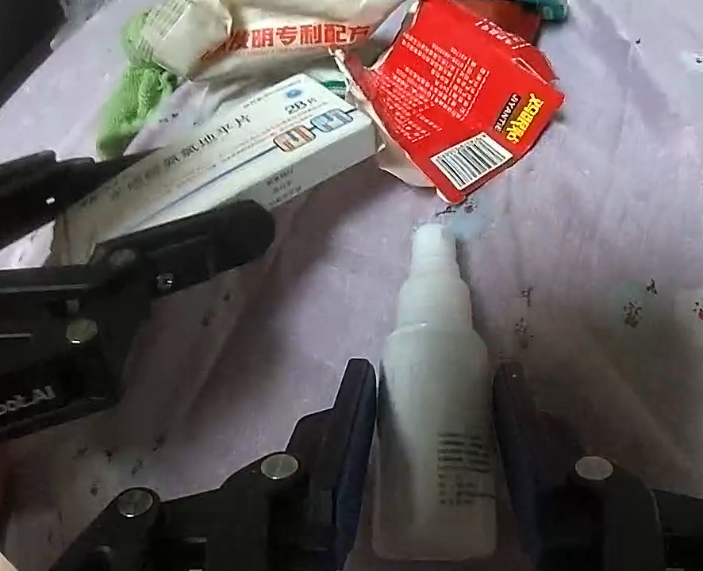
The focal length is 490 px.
(1) how far behind the point at (x=162, y=542), depth-wise, is the point at (x=420, y=380)?
Solution: 1.5 in, approximately.
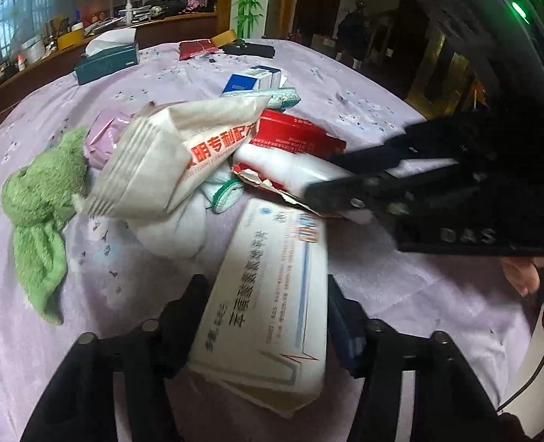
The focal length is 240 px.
(2) how far behind the point at (x=296, y=107), depth-wise, is the point at (x=327, y=28)?
Solution: 122.2 in, approximately.
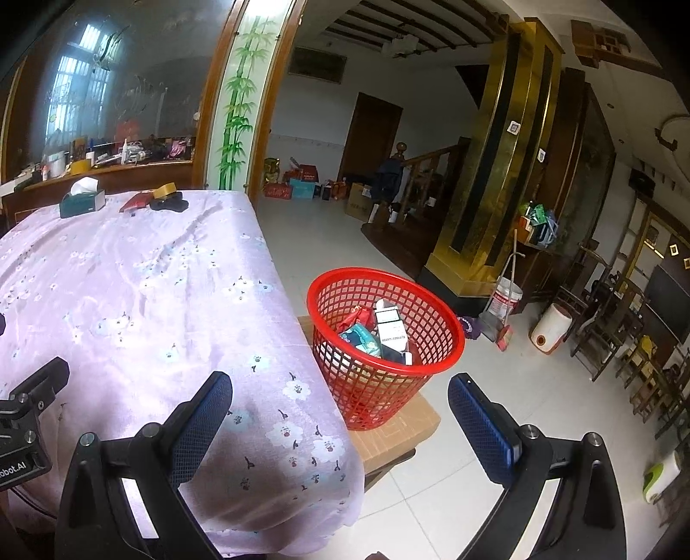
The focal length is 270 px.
(3) how far behind the point at (x=157, y=467), depth-wise, is the point at (x=498, y=165)?
Solution: 53.0 in, approximately.
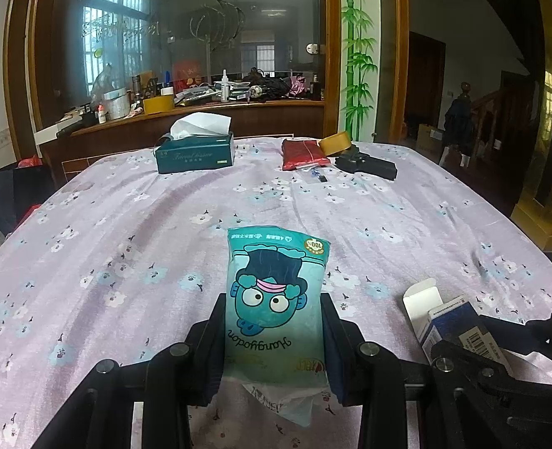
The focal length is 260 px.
(4) how far behind the point at (x=475, y=363), depth-wise, is the point at (x=189, y=185)?
Solution: 11.4 in, approximately.
